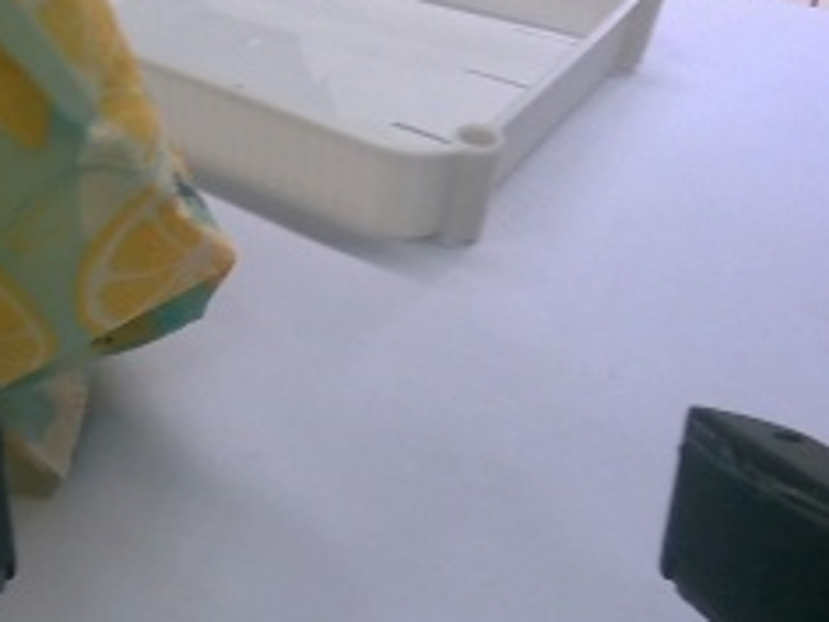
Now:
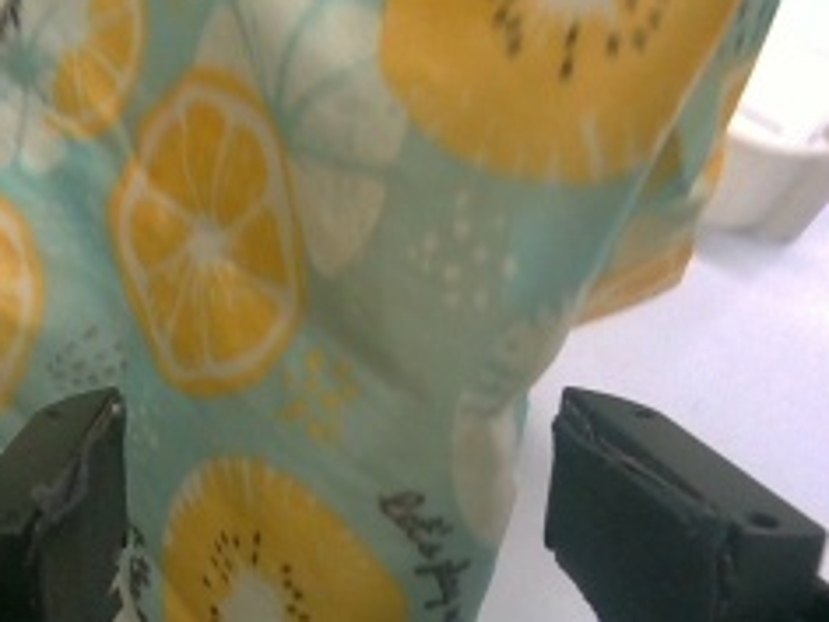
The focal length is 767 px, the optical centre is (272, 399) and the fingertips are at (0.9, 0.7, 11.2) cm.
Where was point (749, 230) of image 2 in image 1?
[432, 237]
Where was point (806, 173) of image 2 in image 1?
[454, 173]
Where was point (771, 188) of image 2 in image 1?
[431, 191]
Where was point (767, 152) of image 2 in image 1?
[409, 155]
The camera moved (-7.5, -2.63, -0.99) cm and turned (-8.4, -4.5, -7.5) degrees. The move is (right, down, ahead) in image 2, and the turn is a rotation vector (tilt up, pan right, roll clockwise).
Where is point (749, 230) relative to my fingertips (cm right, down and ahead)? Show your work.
Match in image 1: (432, 237)
Lens distortion: small
With the camera's turn undone = (432, 237) rotated by (8.4, 4.5, 7.5) degrees = (533, 139)
Shift in x = 533 - 749 = -216 px
Pixels from centre = 533 - 272 = 261 px
Depth = (focal length * move right - pixels from centre * move ahead) / shift = (767 * (-7.5) - 261 * (-0.99)) / (-216) = (-5752.5 - (-258.39)) / (-216) = -5494.11 / (-216) = 25.4 cm
Right of the camera ≈ 16.0 cm
Down from the camera ≈ -5.7 cm
Offset = (right, down, depth) - fingertips = (16.0, -5.7, 25.4) - (0.9, 0.7, 11.2) = (15.1, -6.4, 14.2) cm
Between the fingers? no
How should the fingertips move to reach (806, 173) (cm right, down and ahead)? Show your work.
Match in image 1: (454, 173)
Lens distortion: small
With the camera's turn undone = (454, 173) rotated by (8.4, 4.5, 7.5) degrees = (569, 70)
Shift in x = 569 - 806 = -237 px
Pixels from centre = 569 - 272 = 297 px
Depth = (focal length * move right - pixels from centre * move ahead) / shift = (767 * (-7.5) - 297 * (-0.99)) / (-237) = (-5752.5 - (-294.03)) / (-237) = -5458.47 / (-237) = 23.0 cm
Right of the camera ≈ 16.2 cm
Down from the camera ≈ -6.9 cm
Offset = (right, down, depth) - fingertips = (16.2, -6.9, 23.0) - (0.9, 0.7, 11.2) = (15.3, -7.6, 11.8) cm
Between the fingers? no
